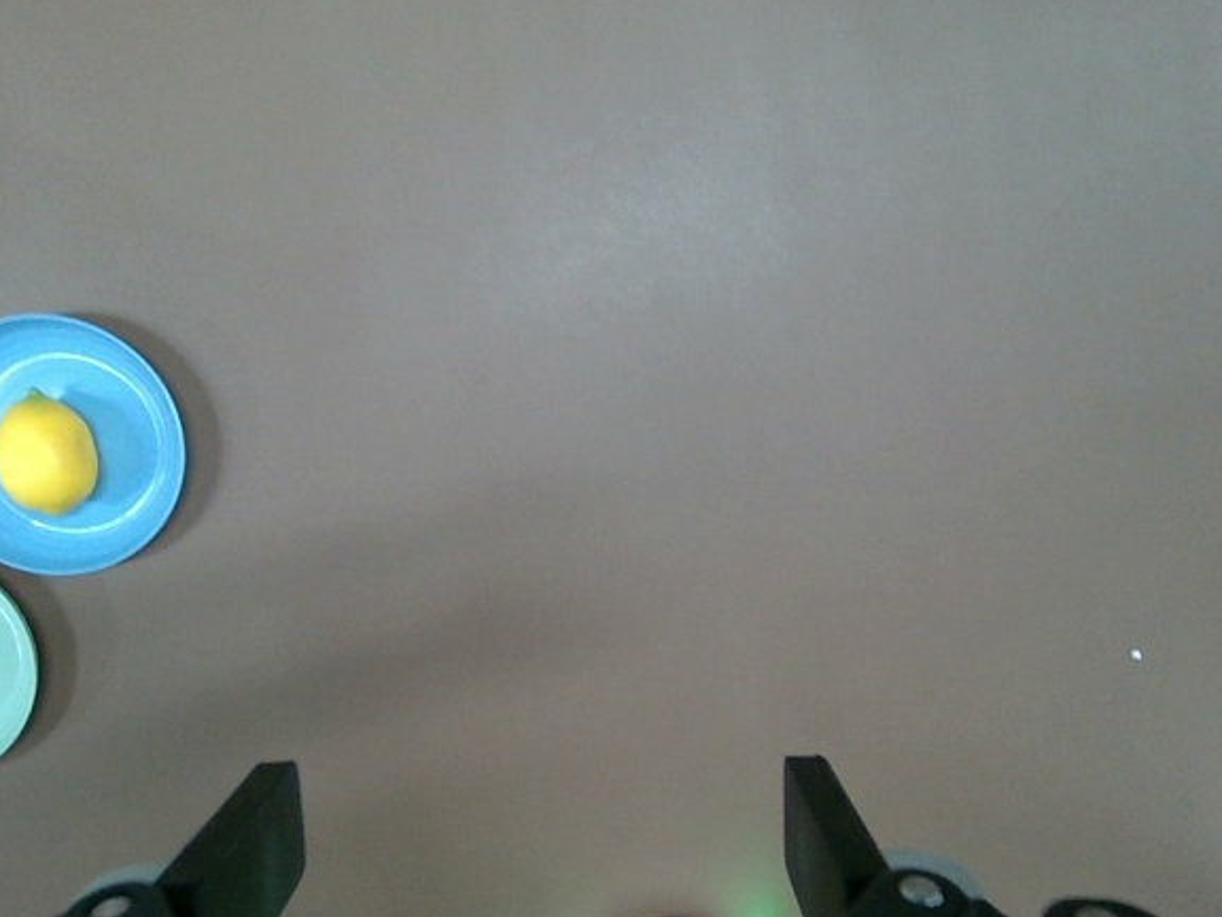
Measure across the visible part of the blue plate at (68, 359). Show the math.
Actual size: about 19.8 cm
Edge pixels: (49, 315), (49, 574)
Size in pixels = 574 - 315 = 259 px
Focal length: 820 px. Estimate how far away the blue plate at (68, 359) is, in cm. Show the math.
Distance = focal length * actual size / size in pixels = 820 * 19.8 / 259 = 62.7 cm
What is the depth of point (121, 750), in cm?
68.0
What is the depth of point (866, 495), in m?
0.679
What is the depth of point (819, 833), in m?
0.123
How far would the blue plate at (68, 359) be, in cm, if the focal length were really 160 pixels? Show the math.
Distance = focal length * actual size / size in pixels = 160 * 19.8 / 259 = 12.2 cm
